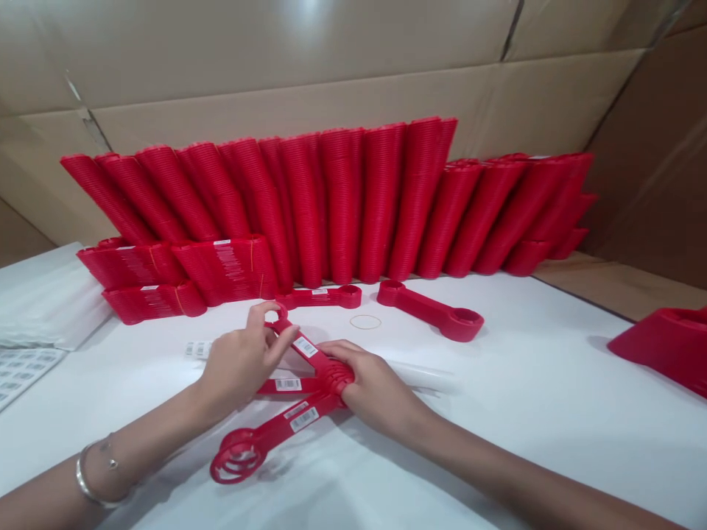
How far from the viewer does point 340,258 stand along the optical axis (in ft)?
1.494

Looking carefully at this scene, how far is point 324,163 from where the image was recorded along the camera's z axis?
343 mm

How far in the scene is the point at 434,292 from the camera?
482 millimetres

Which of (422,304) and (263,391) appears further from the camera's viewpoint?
(422,304)

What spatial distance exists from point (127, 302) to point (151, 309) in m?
0.040

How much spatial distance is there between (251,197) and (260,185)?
0.030m

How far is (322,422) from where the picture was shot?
0.236m

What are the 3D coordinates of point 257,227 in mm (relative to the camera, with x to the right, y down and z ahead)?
(-162, -86, 368)

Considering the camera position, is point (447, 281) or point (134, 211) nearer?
point (134, 211)

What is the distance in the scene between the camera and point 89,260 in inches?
10.77

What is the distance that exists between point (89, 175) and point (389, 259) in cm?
52.3

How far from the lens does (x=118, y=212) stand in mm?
277

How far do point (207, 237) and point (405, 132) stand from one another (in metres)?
0.357

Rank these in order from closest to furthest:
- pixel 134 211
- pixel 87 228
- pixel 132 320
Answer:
1. pixel 134 211
2. pixel 132 320
3. pixel 87 228

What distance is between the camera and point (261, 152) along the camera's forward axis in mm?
313

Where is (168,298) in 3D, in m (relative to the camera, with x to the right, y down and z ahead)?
(-0.312, 0.078, 0.329)

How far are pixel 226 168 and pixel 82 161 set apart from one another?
0.198 meters

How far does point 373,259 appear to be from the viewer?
47.1 cm

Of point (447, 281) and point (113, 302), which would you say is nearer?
point (113, 302)

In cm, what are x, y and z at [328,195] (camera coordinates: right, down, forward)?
(-4.1, -14.7, 37.3)

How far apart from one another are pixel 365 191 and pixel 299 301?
265 millimetres

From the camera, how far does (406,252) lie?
47.3 centimetres

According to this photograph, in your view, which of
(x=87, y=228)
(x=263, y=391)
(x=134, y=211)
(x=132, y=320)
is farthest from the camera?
(x=87, y=228)
